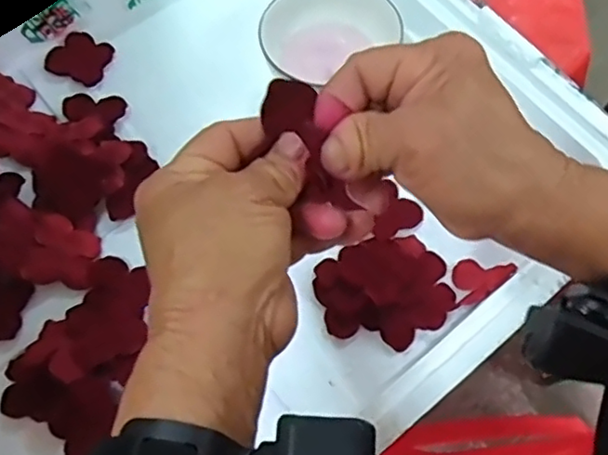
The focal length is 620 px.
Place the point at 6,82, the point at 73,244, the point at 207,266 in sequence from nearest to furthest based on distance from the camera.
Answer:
the point at 207,266
the point at 73,244
the point at 6,82

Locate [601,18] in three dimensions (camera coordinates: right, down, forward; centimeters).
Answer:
(56.4, -39.7, 116.8)

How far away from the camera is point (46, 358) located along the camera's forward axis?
409 millimetres

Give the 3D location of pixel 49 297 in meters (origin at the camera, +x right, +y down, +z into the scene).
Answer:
(-0.185, 0.051, 0.449)

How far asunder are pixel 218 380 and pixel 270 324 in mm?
34

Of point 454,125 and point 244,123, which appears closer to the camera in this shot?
point 454,125

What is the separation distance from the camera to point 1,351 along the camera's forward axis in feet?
1.419

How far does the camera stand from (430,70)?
249mm

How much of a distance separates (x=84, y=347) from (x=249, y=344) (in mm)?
232

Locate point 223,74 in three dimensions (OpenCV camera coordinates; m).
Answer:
(-0.070, -0.133, 0.535)

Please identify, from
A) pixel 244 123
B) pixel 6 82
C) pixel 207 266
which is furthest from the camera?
pixel 6 82

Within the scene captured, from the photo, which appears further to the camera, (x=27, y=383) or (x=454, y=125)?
(x=27, y=383)

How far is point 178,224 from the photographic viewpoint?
23.9 centimetres

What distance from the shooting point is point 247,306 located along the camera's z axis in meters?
0.230

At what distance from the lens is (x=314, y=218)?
0.278 m

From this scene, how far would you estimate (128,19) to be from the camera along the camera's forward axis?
0.549m

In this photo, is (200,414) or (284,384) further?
(284,384)

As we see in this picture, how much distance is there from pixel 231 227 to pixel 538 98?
1.123ft

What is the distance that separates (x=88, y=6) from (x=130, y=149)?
14.2cm

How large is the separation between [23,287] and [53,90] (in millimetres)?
173

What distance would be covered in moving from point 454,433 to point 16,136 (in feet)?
1.748

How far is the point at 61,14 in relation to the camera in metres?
0.517

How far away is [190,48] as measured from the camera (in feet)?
1.784
